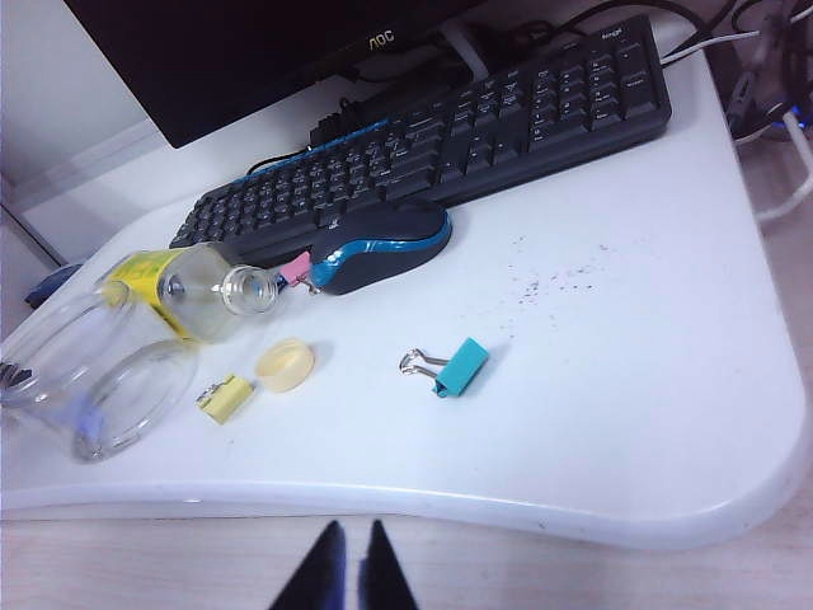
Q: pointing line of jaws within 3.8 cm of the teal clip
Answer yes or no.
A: no
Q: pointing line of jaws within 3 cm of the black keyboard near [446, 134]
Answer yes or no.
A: no
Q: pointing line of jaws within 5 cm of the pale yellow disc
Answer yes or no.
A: no
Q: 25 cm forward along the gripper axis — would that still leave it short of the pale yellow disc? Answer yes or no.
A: no
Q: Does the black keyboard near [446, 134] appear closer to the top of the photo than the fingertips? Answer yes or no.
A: yes
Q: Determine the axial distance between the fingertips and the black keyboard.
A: roughly 36.8 cm
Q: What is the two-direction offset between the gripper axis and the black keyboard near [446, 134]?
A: right by 2.5 cm, down by 3.5 cm
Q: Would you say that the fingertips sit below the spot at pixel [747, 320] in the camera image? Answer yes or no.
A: yes
